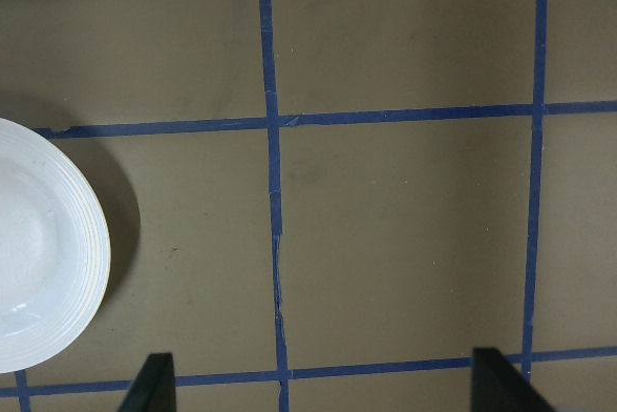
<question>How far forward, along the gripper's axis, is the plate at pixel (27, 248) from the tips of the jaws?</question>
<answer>0.267 meters</answer>
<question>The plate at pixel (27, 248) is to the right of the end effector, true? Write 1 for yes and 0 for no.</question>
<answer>0</answer>
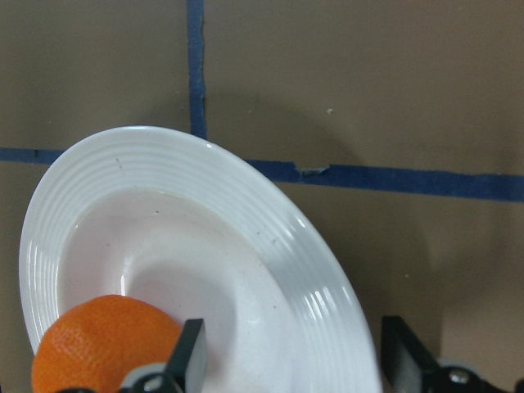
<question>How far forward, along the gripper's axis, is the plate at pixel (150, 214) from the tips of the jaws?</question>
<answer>0.046 meters</answer>
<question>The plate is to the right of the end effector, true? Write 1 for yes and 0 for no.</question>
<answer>0</answer>
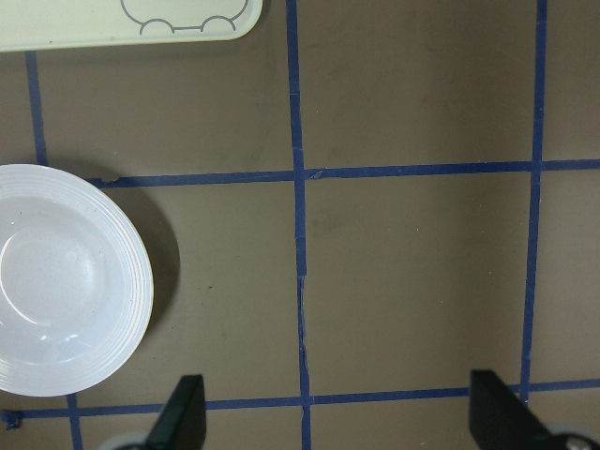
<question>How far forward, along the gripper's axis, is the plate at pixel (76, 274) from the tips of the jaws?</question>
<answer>0.268 meters</answer>
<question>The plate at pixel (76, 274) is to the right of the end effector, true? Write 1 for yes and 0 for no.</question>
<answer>0</answer>
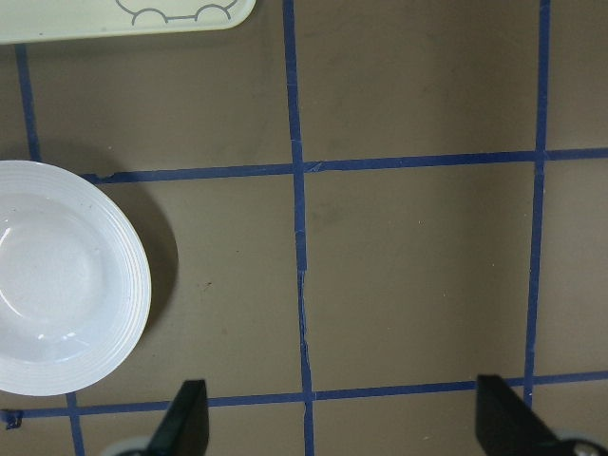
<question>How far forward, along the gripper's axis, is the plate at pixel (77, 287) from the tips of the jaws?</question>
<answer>0.268 meters</answer>
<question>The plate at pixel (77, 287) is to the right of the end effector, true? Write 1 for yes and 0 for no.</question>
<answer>0</answer>
